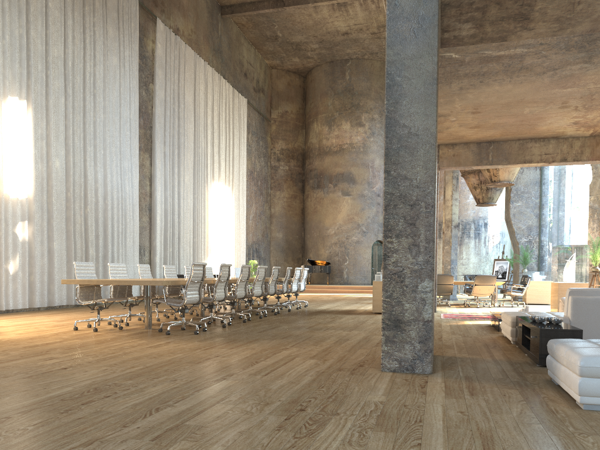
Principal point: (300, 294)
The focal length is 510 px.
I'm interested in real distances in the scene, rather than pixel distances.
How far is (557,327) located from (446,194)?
1349 cm

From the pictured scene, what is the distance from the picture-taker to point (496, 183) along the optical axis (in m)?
15.6

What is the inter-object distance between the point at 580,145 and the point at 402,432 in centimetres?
1058

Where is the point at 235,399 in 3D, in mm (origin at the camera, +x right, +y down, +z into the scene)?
(-446, 720, 3543)

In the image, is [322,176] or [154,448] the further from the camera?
[322,176]

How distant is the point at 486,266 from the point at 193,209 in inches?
560

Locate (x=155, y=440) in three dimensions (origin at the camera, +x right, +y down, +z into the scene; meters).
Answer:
(-0.74, 0.75, 2.65)

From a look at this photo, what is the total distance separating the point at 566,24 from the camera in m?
4.90

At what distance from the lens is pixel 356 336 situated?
7.25 meters

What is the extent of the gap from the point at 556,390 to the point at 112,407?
10.5ft

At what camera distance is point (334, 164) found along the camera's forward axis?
25990 mm

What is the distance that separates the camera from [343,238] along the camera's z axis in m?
26.0

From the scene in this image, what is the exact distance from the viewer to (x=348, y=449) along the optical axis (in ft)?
8.37

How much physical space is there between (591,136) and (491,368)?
858 cm

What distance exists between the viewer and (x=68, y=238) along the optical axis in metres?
12.2

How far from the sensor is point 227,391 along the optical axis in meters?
3.79

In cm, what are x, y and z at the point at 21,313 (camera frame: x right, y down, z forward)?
(-574, 39, 1061)

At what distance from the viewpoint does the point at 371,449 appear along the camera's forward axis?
2.55 m

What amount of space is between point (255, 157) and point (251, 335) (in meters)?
19.1

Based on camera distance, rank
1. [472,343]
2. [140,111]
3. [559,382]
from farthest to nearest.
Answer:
[140,111], [472,343], [559,382]

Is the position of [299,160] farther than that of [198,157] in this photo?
Yes

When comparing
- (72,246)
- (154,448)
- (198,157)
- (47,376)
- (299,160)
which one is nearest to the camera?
(154,448)

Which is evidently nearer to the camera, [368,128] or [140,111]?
[140,111]
